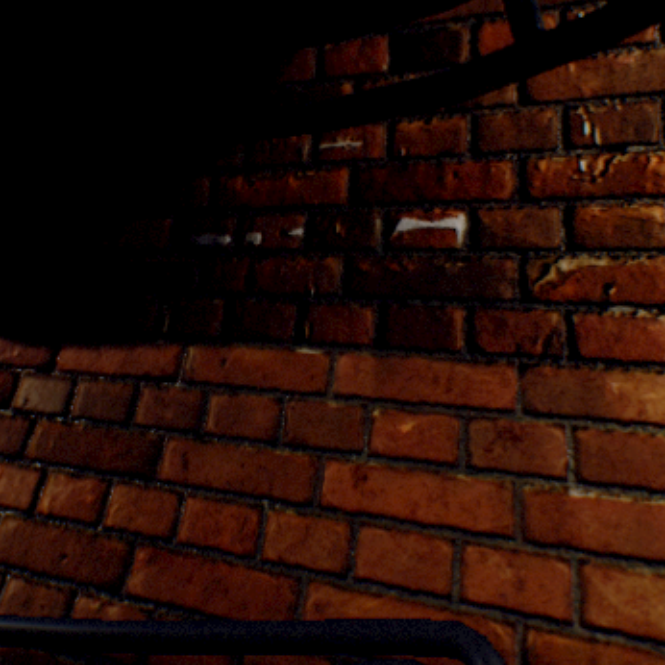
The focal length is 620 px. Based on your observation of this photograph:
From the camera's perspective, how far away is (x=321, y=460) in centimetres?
110

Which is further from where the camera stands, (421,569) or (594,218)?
(594,218)

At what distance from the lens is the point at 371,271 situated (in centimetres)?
117

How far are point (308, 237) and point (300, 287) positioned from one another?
104 mm

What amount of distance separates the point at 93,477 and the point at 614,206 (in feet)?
3.50

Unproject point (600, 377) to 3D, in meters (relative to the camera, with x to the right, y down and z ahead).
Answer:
(0.41, 0.06, 1.03)

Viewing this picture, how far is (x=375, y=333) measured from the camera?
1.15 m

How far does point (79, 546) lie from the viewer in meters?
1.15

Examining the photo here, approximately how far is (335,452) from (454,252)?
0.41 metres

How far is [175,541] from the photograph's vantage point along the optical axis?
111 centimetres

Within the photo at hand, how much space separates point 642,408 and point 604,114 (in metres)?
0.50

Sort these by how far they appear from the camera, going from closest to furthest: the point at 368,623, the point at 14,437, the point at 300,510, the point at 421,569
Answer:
the point at 368,623
the point at 421,569
the point at 300,510
the point at 14,437

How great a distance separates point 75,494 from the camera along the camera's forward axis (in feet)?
3.91

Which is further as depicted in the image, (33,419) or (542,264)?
(33,419)

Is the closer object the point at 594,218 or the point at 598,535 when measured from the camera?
the point at 598,535

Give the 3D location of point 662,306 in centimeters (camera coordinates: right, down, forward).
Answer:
(51, -5, 103)

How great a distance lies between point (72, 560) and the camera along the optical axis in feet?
3.74

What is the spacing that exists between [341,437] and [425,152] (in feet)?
1.82

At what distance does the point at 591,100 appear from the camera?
1098 mm

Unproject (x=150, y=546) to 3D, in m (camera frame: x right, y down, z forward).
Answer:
(-0.32, 0.36, 1.12)

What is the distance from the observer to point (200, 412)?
3.91 ft

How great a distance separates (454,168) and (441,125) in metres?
0.09

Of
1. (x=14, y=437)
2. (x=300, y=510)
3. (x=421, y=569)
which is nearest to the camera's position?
(x=421, y=569)
